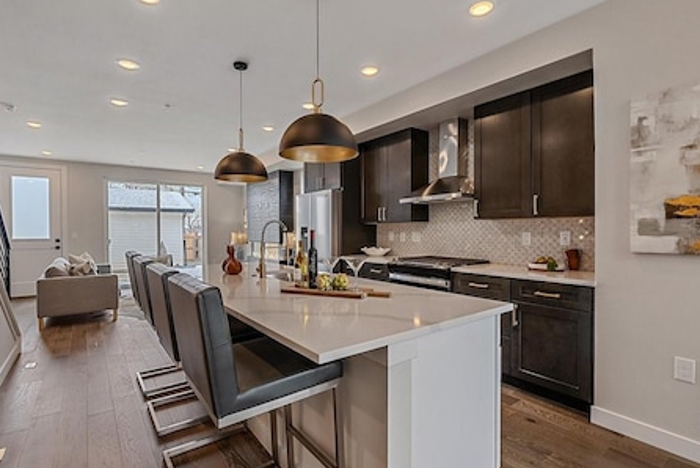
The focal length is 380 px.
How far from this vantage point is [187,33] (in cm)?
264

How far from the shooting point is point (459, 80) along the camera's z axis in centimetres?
321

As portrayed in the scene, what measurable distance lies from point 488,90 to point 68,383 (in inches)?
161

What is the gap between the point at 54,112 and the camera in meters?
4.32

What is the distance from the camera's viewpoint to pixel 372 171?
4761 millimetres

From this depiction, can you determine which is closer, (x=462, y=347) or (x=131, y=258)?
(x=462, y=347)

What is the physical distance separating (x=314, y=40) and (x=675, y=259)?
2.64 meters

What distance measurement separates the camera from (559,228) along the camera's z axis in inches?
126

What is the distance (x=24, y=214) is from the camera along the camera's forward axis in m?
6.84

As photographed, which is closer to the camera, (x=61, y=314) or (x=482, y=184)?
(x=482, y=184)

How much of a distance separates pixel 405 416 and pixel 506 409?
1658 mm

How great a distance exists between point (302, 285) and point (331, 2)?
1.71m

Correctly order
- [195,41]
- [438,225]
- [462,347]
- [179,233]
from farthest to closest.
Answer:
1. [179,233]
2. [438,225]
3. [195,41]
4. [462,347]

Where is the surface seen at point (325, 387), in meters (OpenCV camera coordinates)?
(-0.09, 0.57, 1.42)

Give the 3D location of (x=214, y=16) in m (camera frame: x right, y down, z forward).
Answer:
(-0.88, -1.41, 2.44)

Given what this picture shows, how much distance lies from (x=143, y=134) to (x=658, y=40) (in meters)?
5.59

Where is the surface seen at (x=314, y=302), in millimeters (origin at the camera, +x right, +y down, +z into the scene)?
(-173, 332, 1846)

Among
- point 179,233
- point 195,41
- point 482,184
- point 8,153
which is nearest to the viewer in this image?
point 195,41

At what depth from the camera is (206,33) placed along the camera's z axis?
104 inches

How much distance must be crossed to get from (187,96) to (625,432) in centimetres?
447

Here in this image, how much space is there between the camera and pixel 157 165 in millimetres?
7661

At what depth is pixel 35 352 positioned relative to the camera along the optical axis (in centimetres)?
375

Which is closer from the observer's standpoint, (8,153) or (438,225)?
(438,225)
